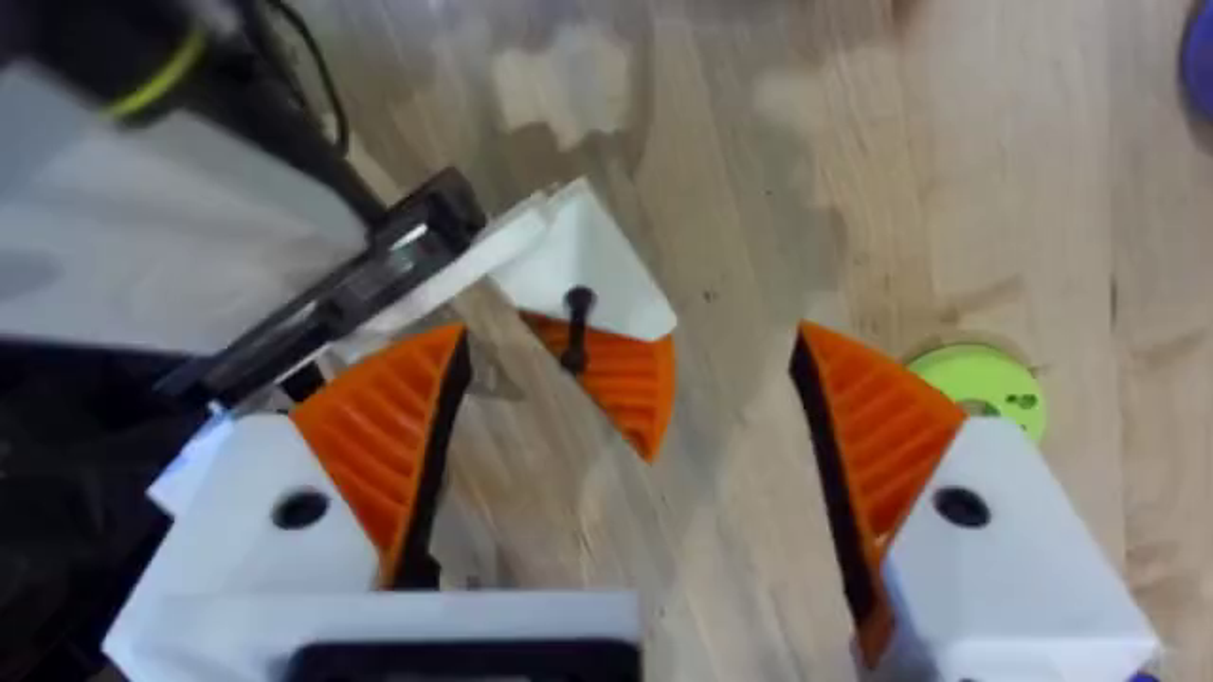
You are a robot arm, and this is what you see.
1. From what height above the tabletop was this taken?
It's 0.371 m up.
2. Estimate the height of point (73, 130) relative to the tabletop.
Its height is 0.266 m.
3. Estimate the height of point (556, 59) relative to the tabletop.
Its height is 0.000 m.
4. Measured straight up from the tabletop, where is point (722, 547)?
It's 0.000 m up.
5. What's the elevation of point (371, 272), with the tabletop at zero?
Its height is 0.193 m.
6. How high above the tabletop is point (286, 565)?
It's 0.308 m up.
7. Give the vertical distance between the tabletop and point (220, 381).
It's 0.199 m up.
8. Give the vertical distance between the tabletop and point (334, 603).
It's 0.313 m up.
